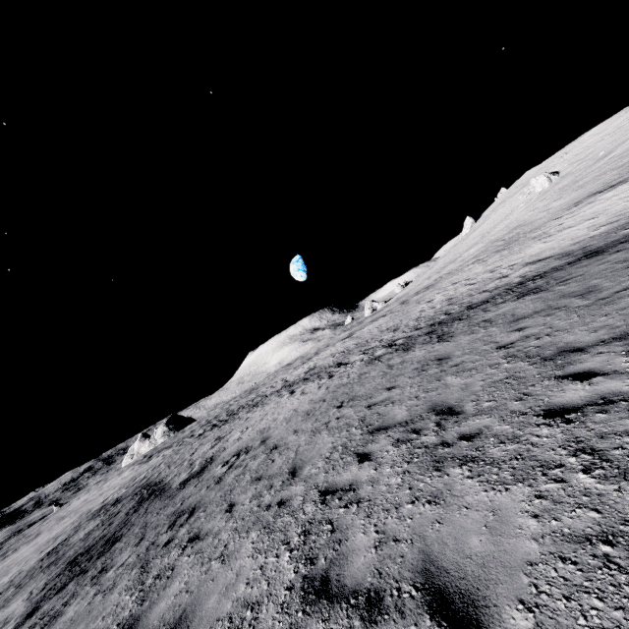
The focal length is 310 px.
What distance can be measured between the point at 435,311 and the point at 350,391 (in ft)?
39.3

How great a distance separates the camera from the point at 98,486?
4900 cm

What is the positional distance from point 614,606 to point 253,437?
594 inches

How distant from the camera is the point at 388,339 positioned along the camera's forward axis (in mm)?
22469

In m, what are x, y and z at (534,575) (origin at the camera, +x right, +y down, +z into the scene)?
(1.85, 2.20, 2.65)

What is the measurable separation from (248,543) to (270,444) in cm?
649

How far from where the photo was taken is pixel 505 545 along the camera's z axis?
3041mm

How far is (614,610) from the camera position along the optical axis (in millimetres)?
2162

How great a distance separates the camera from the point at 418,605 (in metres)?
2.96

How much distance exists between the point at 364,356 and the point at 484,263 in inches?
658

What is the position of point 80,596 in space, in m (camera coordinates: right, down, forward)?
(-6.09, 7.32, 8.17)

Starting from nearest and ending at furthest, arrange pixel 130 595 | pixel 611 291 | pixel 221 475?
pixel 130 595 → pixel 611 291 → pixel 221 475

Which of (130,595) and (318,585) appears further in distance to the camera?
(130,595)

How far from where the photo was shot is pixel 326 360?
34250mm

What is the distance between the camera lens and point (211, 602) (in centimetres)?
477

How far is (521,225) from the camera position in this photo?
36688 millimetres

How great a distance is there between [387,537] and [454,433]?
2242 mm

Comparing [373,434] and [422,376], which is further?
[422,376]

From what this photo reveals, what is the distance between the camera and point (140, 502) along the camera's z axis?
1611 cm

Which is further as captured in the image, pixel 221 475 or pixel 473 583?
pixel 221 475

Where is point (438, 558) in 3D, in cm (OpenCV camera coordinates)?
(131, 258, 332)

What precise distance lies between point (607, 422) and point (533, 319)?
234 inches

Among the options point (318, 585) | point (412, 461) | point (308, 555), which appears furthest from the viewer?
point (412, 461)
